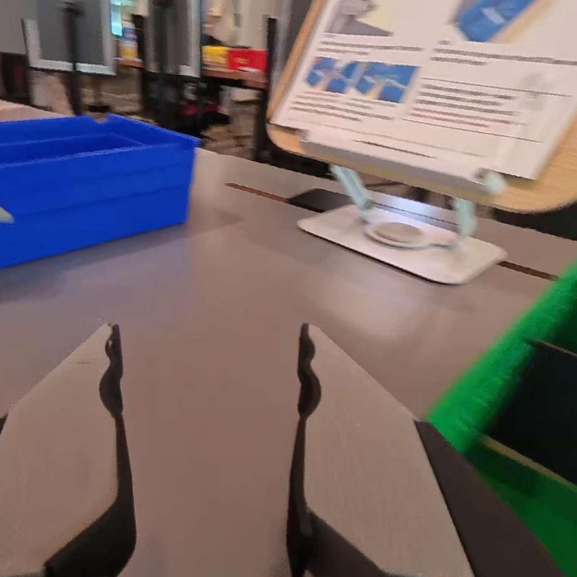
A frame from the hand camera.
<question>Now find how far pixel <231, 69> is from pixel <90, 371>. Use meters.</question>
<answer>3.360 m</answer>
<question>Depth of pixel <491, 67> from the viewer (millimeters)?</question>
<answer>460 mm</answer>
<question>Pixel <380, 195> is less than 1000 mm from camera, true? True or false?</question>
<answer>true</answer>
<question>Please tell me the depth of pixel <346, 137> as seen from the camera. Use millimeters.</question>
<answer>503 mm</answer>
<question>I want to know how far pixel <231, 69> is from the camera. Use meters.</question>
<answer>3.103 m</answer>
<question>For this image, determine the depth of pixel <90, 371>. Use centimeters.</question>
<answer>9.6 cm</answer>
